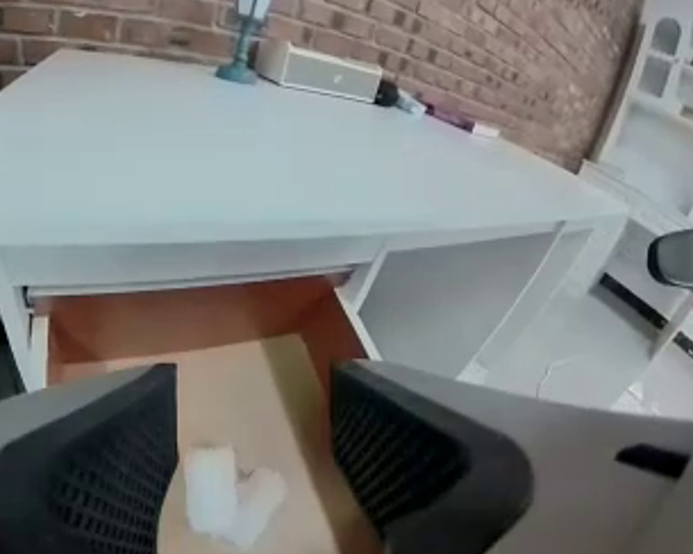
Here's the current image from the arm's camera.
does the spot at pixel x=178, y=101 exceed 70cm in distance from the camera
no

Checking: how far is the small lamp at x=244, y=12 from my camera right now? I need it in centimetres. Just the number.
41.2

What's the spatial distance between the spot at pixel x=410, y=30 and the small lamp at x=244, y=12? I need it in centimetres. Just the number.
58.2

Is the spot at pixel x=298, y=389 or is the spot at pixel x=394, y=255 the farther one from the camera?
spot at pixel x=394, y=255

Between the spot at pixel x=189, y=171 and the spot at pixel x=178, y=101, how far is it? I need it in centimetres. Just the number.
17.9

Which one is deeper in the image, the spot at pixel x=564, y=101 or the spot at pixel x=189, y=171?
spot at pixel x=564, y=101

